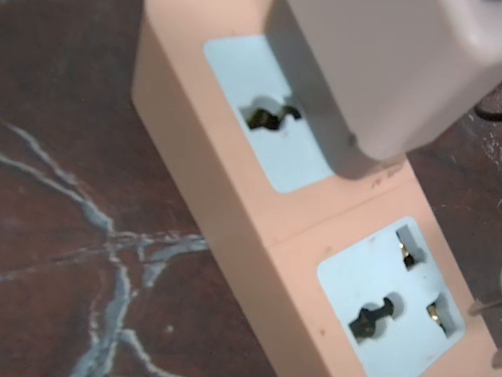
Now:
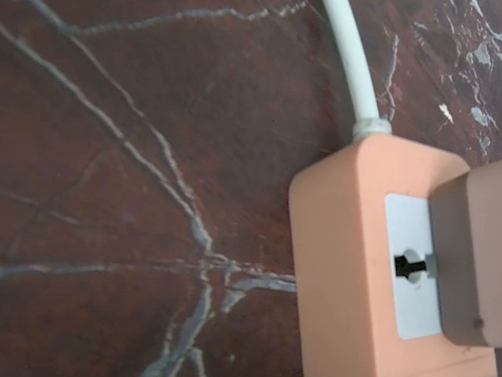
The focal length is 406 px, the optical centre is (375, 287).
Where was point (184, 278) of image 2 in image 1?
[93, 265]
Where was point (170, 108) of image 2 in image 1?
[23, 100]
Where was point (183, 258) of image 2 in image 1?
[86, 245]
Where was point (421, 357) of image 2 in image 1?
moved
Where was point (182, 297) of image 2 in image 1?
[96, 284]
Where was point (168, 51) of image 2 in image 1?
[2, 41]
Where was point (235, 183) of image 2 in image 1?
[121, 156]
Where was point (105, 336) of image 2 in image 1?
[24, 343]
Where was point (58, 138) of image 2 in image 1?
out of view
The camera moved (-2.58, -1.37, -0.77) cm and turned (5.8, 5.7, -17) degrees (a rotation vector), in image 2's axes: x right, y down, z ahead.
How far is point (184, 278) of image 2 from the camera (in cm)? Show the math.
In image 1: (93, 265)
Lens distortion: small
Corrected for the turn = (93, 265) rotated by (-5.8, -5.7, 17) degrees = (47, 212)
Parallax in x = 47 - 184 = -137 px
Pixels from centre = 47 - 375 = -328 px
Depth = (focal length * move right - pixels from centre * move ahead) / parallax = (406 * (-2.58) - (-328) * (-0.77)) / (-137) = (-1047.48 - 252.56) / (-137) = -1300.04 / (-137) = 9.5 cm
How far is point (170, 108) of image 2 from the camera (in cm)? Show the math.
In image 1: (23, 100)
Lens distortion: small, but non-square pixels can throw off triangulation
Depth by eye: about 9.6 cm
